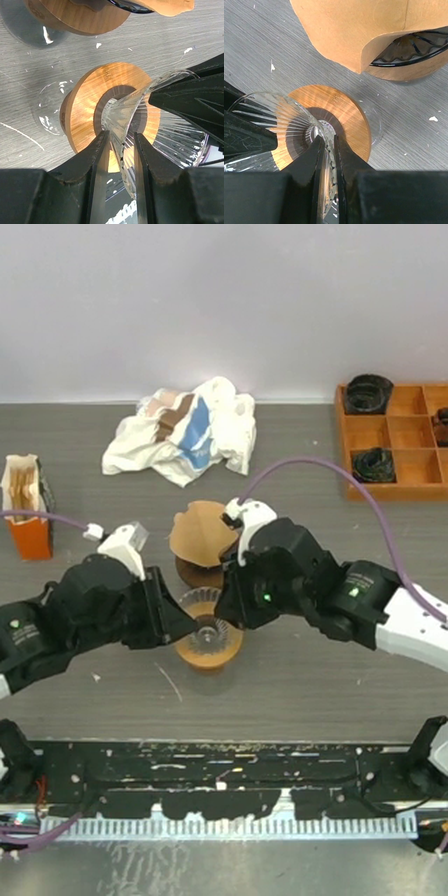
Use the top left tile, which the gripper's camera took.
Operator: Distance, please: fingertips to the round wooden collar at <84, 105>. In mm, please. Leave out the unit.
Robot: 40
